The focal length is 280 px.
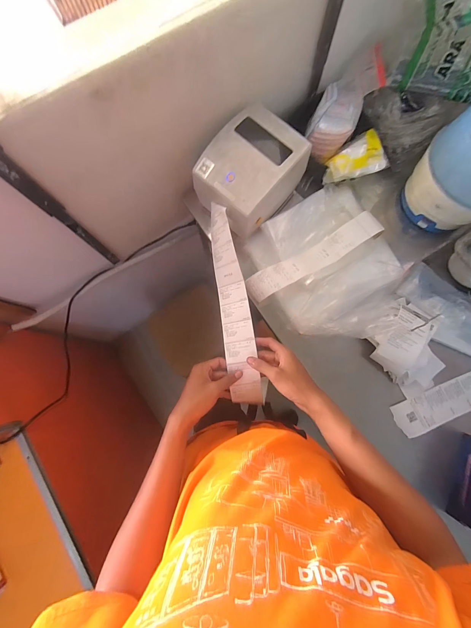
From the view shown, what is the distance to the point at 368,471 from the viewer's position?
417 mm

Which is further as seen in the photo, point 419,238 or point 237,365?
point 419,238

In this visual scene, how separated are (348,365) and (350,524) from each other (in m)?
0.49

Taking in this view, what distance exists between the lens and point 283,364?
19.79 inches

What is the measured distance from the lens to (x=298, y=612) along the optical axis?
0.21m

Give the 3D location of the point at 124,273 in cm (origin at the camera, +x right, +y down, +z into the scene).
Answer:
(-45.8, -16.6, 116.9)

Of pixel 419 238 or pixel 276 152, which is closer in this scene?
pixel 276 152

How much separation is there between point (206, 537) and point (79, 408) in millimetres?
938

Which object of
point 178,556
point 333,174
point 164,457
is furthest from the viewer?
point 333,174

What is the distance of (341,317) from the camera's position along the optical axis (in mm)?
667

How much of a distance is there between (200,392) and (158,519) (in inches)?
7.47

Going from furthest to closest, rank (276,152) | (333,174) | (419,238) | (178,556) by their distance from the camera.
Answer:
(419,238)
(333,174)
(276,152)
(178,556)

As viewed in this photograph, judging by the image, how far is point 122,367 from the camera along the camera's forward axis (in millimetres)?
1287

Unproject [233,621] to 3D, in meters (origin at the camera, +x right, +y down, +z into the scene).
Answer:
(-0.002, 0.218, 0.200)

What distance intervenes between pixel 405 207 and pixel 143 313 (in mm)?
1064

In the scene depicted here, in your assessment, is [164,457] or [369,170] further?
[369,170]

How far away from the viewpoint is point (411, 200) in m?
0.73

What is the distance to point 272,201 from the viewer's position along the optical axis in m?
0.67

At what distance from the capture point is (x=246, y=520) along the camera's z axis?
283 millimetres

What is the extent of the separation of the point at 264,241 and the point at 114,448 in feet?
3.33

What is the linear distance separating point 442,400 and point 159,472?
66.0 centimetres

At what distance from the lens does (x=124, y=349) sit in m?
1.30

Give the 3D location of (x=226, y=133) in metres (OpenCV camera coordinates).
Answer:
(-0.019, -0.383, 0.601)
